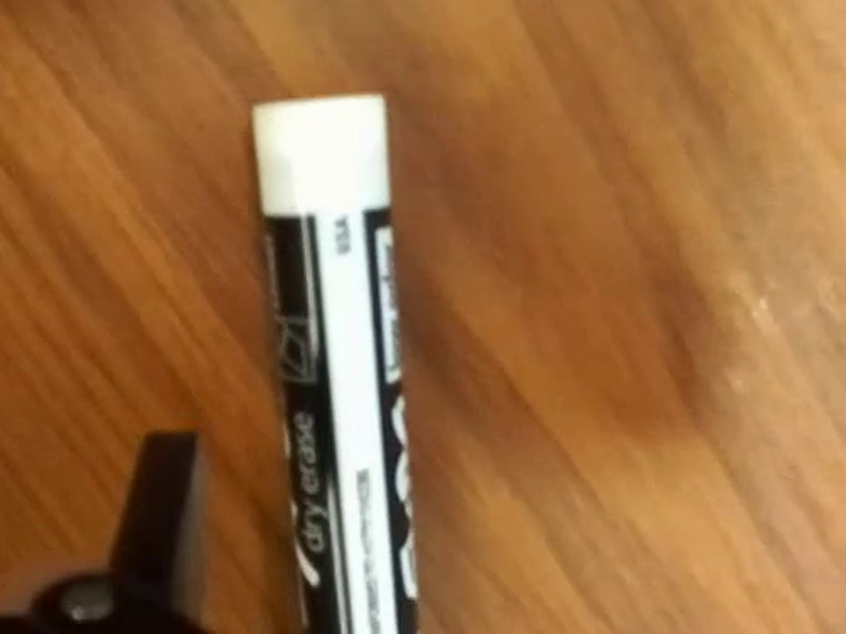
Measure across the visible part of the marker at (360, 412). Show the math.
Real span ≈ 1.7 cm
Endpoints: (283, 419), (404, 409)
Span in pixels = √((404 - 283)² + (419 - 409)²) = 121 px
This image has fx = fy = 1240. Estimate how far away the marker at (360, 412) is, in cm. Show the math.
Distance = focal length × real span / span in pixels = 1240 × 1.7 / 121 = 17.4 cm
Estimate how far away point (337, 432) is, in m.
0.174
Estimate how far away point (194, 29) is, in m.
0.181
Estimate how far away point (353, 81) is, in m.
0.183
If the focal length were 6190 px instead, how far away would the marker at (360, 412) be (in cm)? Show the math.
Distance = focal length × real span / span in pixels = 6190 × 1.7 / 121 = 87.0 cm
